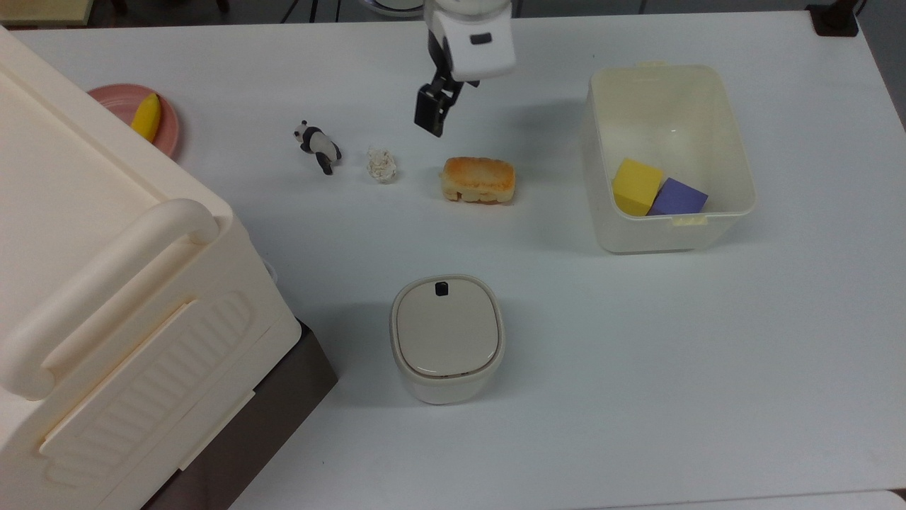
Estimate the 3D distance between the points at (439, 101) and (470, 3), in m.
0.13
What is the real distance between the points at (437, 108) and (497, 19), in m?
0.14
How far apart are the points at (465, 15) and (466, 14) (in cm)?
0.3
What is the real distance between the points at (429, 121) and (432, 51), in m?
0.08
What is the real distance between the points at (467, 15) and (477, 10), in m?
0.01
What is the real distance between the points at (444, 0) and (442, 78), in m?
0.12
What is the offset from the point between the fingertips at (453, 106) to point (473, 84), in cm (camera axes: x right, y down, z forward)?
2.6, -3.2, 1.2
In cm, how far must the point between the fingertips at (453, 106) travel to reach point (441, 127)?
5.4
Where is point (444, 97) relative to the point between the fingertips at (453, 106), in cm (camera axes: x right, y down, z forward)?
-1.1, 0.6, -7.1
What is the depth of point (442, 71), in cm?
70.8
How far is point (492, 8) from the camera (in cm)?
60.9
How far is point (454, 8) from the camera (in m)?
0.60
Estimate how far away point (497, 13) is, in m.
0.62
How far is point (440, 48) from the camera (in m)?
0.68
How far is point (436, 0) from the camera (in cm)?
61.1
